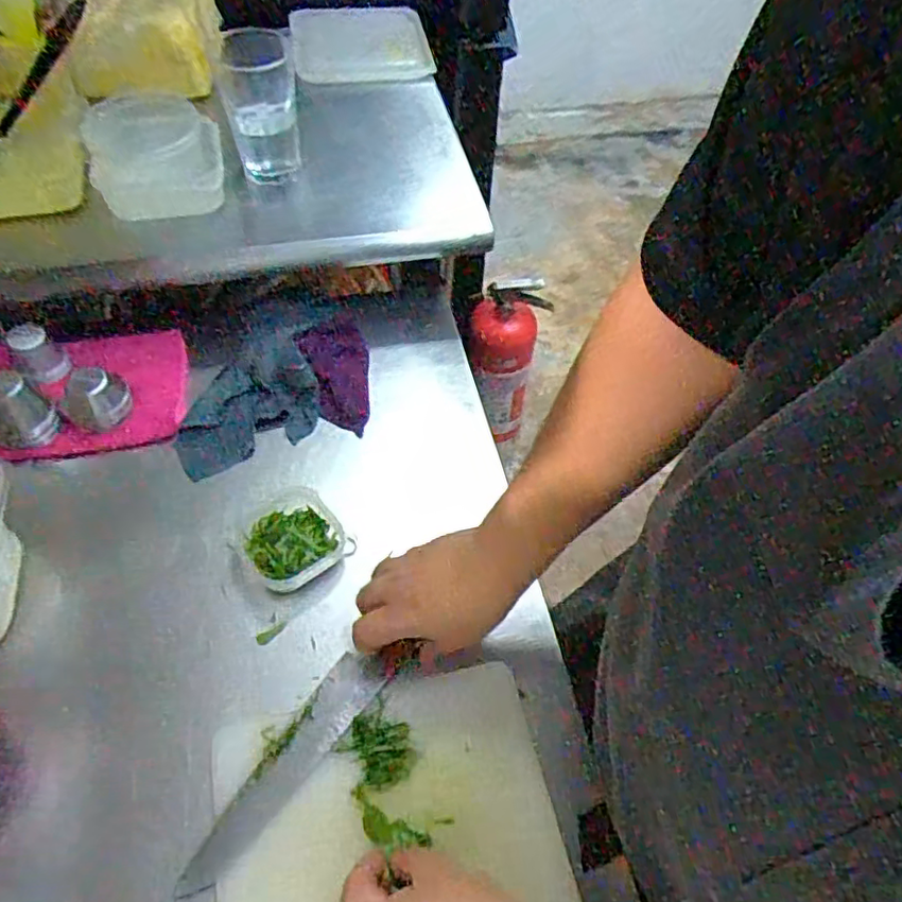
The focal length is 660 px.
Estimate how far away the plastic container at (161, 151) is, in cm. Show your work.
Edge pixels: (87, 158), (223, 158)
Real size ≈ 14.7 cm
Size in pixels = 223 - 87 = 136 px
Distance from the camera = focal length × real size / size in pixels = 660 × 14.7 / 136 = 71.3 cm
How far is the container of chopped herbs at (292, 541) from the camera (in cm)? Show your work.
Edge pixels: (252, 572), (329, 509)
Real size ≈ 9.1 cm
Size in pixels = √((329 - 252)² + (572 - 509)²) = 99 px
Distance from the camera = focal length × real size / size in pixels = 660 × 9.1 / 99 = 60.7 cm
